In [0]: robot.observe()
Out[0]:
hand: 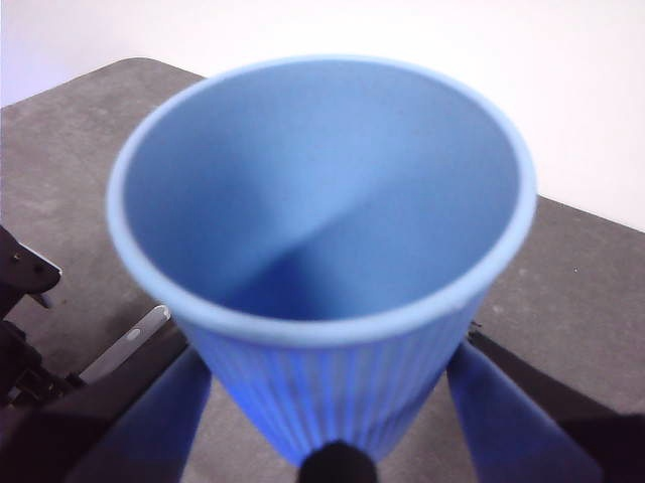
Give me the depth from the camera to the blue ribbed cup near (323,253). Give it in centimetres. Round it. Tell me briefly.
15 cm.

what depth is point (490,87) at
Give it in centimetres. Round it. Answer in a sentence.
Its depth is about 67 cm.

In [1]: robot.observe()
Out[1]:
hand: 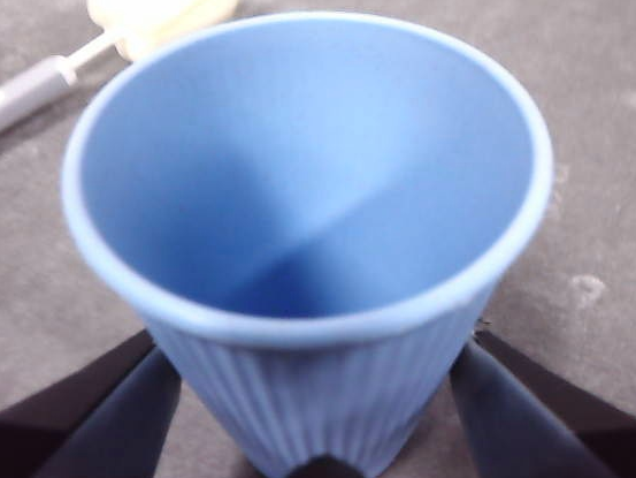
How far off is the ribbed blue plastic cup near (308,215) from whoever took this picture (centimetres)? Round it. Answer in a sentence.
The depth is 14 cm.

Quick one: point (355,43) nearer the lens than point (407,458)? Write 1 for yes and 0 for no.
1

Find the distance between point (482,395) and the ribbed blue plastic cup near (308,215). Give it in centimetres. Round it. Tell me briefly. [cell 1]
About 6 cm, straight-line.

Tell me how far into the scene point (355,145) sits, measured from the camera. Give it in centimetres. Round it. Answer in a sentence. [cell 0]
I'd estimate 12 cm.

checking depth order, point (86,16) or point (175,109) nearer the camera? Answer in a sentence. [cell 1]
Point (175,109) is nearer the lens.

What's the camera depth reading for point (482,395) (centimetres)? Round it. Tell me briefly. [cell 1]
Estimated at 11 cm.

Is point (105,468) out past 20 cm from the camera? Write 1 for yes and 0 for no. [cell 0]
0

